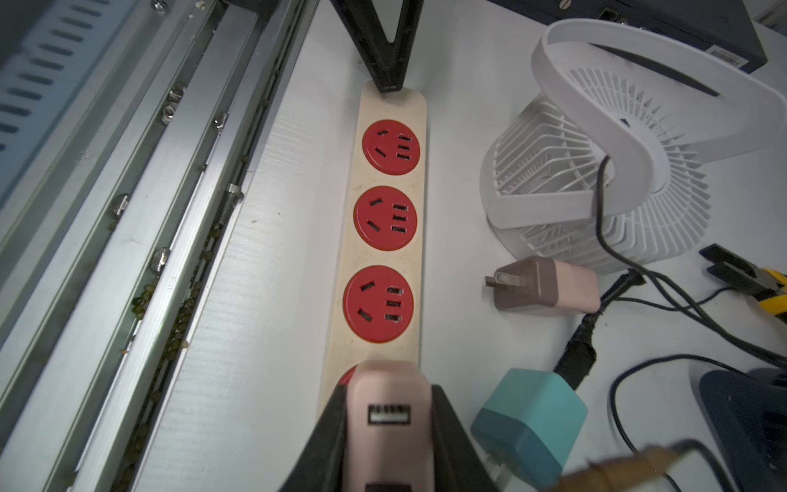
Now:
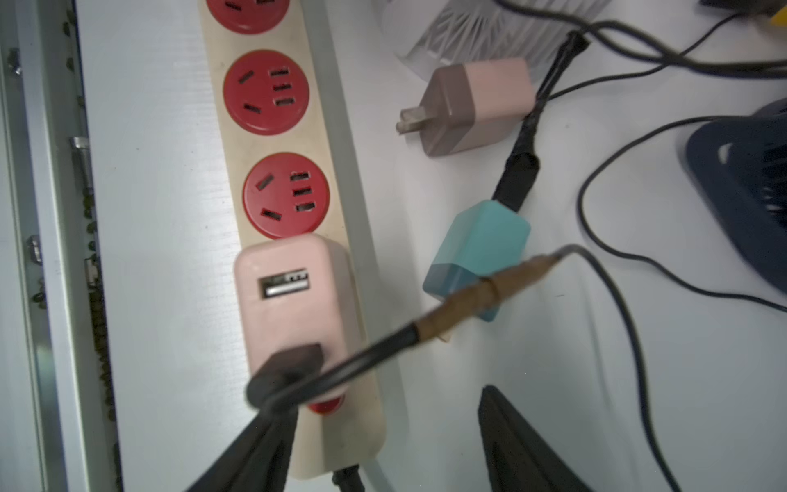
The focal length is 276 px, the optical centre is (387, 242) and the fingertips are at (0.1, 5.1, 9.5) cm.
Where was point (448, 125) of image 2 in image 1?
[533, 300]
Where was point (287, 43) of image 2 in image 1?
[410, 188]
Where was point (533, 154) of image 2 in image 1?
[591, 346]
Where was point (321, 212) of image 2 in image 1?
[404, 326]
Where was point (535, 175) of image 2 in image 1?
[591, 365]
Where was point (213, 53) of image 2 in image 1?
[354, 177]
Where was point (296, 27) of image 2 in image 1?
[419, 179]
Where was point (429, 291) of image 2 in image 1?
[479, 435]
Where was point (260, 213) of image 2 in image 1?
[356, 311]
